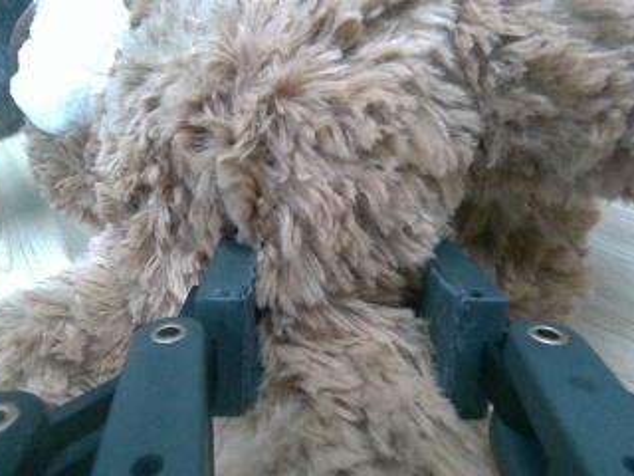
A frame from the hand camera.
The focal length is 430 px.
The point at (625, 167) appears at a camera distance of 83 millimetres.
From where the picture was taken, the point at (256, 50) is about 83 millimetres away.
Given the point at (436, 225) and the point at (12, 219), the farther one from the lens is the point at (12, 219).
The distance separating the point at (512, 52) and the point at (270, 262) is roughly 57 millimetres.
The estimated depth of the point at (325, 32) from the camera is 82 millimetres.
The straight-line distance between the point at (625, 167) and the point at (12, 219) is 318 millimetres.
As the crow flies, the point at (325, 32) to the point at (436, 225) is 43 millimetres.
